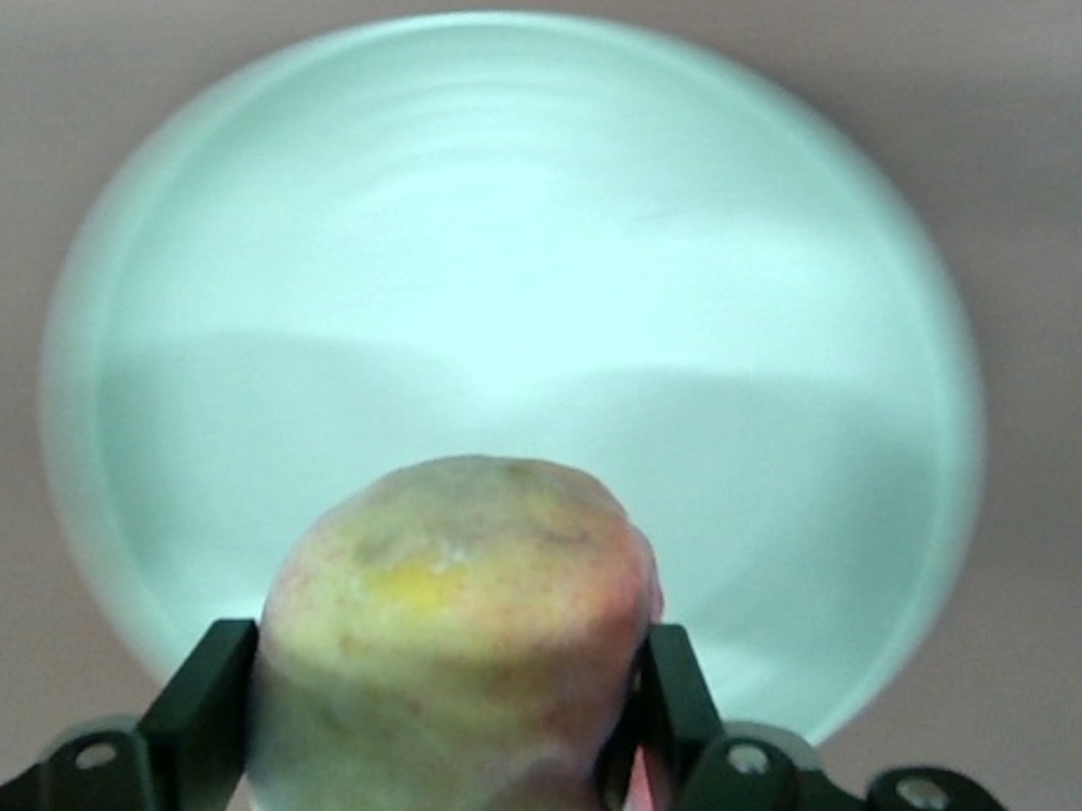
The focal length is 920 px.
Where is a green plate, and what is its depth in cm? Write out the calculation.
Pixel: (526, 234)
Endpoints: (53, 313), (980, 407)
Size in the image = √((980 - 53)² + (407 - 313)²) = 932 px
True size ≈ 24.9 cm
Depth = focal length × true size / size in the image = 920 × 24.9 / 932 = 24.6 cm
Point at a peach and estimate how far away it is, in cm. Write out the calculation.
Pixel: (458, 616)
Endpoints: (255, 675), (628, 675)
Size in the image = 628 - 255 = 373 px
True size ≈ 5.5 cm
Depth = focal length × true size / size in the image = 920 × 5.5 / 373 = 13.6 cm
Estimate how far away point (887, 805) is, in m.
0.102
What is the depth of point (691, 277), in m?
0.225
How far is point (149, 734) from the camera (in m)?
0.119
